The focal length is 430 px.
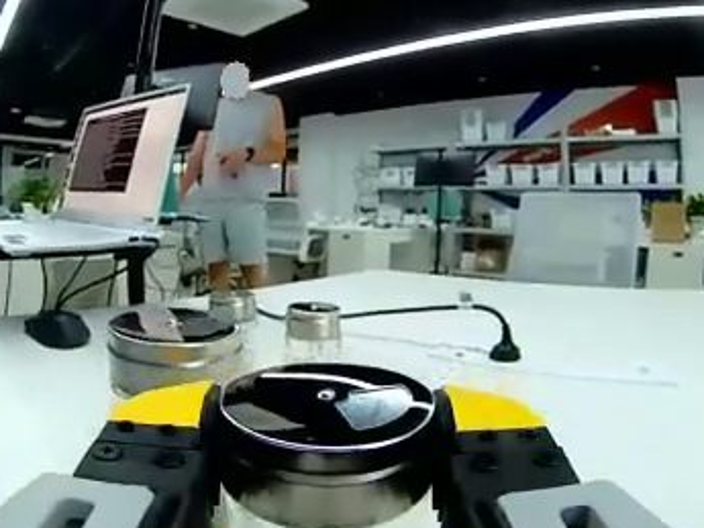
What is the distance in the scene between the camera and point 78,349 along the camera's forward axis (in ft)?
1.367

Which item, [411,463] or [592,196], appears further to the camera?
[592,196]

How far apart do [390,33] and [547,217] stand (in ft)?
10.545

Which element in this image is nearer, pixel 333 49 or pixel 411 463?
pixel 411 463

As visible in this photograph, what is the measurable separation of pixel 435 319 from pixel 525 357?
215 millimetres

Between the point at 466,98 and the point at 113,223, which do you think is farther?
the point at 466,98

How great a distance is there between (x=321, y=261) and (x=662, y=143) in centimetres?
397.4

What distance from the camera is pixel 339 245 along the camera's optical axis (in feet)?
12.187

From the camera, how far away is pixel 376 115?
5.356 meters

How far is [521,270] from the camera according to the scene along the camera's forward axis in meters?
1.432

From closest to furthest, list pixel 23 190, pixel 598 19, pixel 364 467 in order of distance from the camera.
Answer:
pixel 364 467 < pixel 23 190 < pixel 598 19

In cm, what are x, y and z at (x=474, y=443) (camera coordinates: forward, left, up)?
(8.0, -2.5, -3.7)

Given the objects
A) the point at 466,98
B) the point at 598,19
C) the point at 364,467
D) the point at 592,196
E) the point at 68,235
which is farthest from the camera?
the point at 466,98

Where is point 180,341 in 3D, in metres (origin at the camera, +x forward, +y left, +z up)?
(0.143, 0.060, -0.029)

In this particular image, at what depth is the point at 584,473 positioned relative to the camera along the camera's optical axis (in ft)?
0.767

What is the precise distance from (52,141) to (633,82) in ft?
24.183

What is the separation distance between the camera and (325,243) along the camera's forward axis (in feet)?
12.633

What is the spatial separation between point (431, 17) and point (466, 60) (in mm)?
1272

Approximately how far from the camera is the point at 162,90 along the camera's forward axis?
641mm

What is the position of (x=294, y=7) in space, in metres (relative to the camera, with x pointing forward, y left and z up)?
(2.962, 0.445, 2.030)

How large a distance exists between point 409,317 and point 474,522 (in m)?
0.644

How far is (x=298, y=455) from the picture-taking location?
79 millimetres

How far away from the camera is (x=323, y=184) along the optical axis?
18.308 feet
